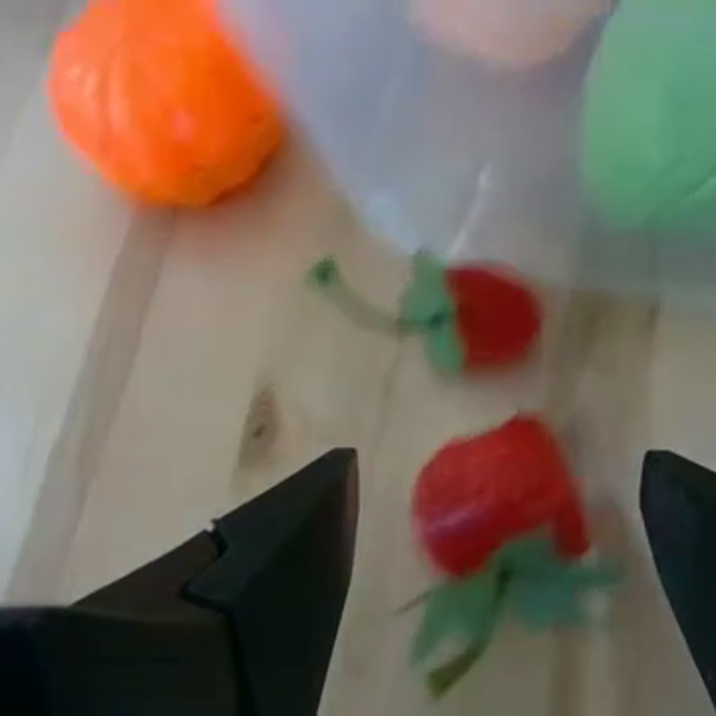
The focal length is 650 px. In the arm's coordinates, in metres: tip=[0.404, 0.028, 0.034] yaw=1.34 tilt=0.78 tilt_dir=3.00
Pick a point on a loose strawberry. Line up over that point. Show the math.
Loose strawberry: pixel (494, 496)
Going straight down, the gripper lands at: (503, 480)
Error right in the image ~ -0.001 m
Error up in the image ~ -0.003 m
Image right, in the arm's axes = (cos(yaw), sin(yaw)) = (cos(1.34), sin(1.34)) = (0.229, 0.973)
Image up, in the arm's axes = (-sin(yaw), cos(yaw)) = (-0.973, 0.229)
Move = error right * image right + error up * image up = -0.001 * (0.229, 0.973) + (-0.003) * (-0.973, 0.229) = (0.003, -0.002) m
New position = tip + move = (0.404, 0.028) + (0.003, -0.002) = (0.407, 0.026) m
Distance to move = sqrt(0.003**2 + (-0.002)**2) = 0.004 m
Lined up already (within 0.02 m)? 0.004 < 0.02, so yes
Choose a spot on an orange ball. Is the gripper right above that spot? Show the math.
Orange ball: pixel (164, 100)
Going straight down, the gripper lands at: (503, 480)
Error right in the image ~ -0.068 m
Error up in the image ~ 0.080 m
Image right, in the arm's axes = (cos(yaw), sin(yaw)) = (cos(1.34), sin(1.34)) = (0.229, 0.973)
Image up, in the arm's axes = (-sin(yaw), cos(yaw)) = (-0.973, 0.229)
Move = error right * image right + error up * image up = -0.068 * (0.229, 0.973) + 0.080 * (-0.973, 0.229) = (-0.093, -0.048) m
New position = tip + move = (0.404, 0.028) + (-0.093, -0.048) = (0.311, -0.020) m
Distance to move = sqrt((-0.093)**2 + (-0.048)**2) = 0.105 m
Lined up (within 0.02 m)? 0.105 >= 0.02, so no
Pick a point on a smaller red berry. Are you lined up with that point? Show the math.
Smaller red berry: pixel (486, 315)
Going straight down, the gripper lands at: (503, 480)
Error right in the image ~ -0.002 m
Error up in the image ~ 0.035 m
Image right, in the arm's axes = (cos(yaw), sin(yaw)) = (cos(1.34), sin(1.34)) = (0.229, 0.973)
Image up, in the arm's axes = (-sin(yaw), cos(yaw)) = (-0.973, 0.229)
Move = error right * image right + error up * image up = -0.002 * (0.229, 0.973) + 0.035 * (-0.973, 0.229) = (-0.035, 0.006) m
New position = tip + move = (0.404, 0.028) + (-0.035, 0.006) = (0.369, 0.034) m
Distance to move = sqrt((-0.035)**2 + 0.006**2) = 0.036 m
Lined up (within 0.02 m)? 0.036 >= 0.02, so no
